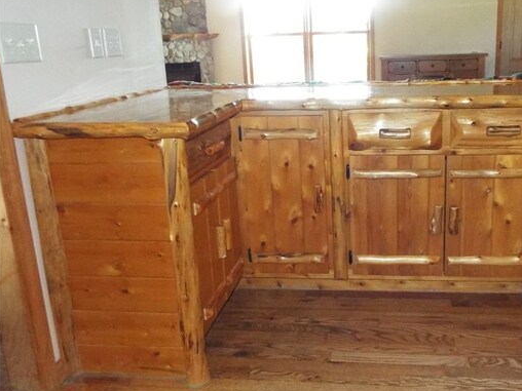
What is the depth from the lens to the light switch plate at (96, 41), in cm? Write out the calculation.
Opposite edges: (94, 27), (98, 58)
Real size across the line of sight ≈ 11.9 cm
Size in pixels = sqrt((98 - 94)^2 + (58 - 27)^2) = 31 px
Focal length ≈ 490 px
Depth = focal length * real size / size in pixels = 490 * 11.9 / 31 = 188.1 cm
